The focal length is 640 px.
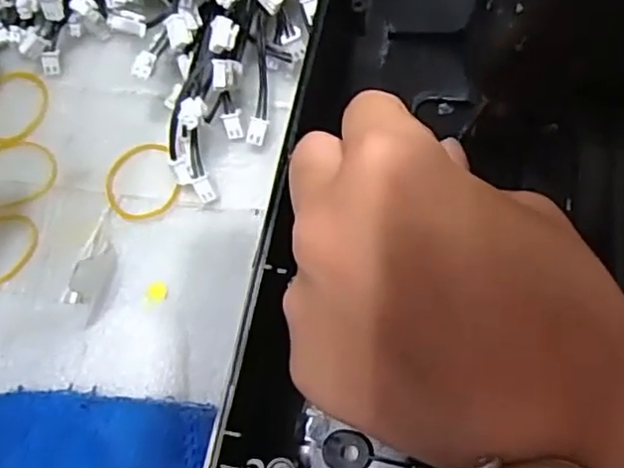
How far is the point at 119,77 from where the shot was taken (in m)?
0.26

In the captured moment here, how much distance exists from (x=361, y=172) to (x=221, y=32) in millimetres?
88

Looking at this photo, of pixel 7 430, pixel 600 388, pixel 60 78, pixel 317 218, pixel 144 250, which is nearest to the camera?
pixel 600 388

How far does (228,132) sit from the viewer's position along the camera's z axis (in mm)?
240

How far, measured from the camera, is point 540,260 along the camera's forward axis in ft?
0.46

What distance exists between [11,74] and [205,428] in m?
0.16

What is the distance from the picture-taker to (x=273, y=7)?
8.64 inches

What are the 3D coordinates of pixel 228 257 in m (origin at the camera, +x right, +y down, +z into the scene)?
(-0.029, 0.008, 0.229)

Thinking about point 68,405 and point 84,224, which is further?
point 84,224

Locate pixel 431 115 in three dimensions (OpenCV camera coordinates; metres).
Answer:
(0.044, -0.044, 0.232)

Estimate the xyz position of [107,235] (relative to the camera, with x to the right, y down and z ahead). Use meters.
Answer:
(-0.073, 0.001, 0.235)

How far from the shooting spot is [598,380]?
13.0 centimetres

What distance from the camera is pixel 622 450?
0.13 m

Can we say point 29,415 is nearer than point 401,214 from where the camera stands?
No

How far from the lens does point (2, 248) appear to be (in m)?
0.24

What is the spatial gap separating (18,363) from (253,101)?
12.5 centimetres

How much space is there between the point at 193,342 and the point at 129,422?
32mm

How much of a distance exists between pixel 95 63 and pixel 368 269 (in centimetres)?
17.3

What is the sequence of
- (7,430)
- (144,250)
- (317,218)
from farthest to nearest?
(144,250)
(7,430)
(317,218)

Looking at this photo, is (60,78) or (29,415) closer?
(29,415)

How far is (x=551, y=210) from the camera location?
160 millimetres

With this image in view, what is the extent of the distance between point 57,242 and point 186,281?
0.164 feet

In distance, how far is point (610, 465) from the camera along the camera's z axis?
12.6 cm
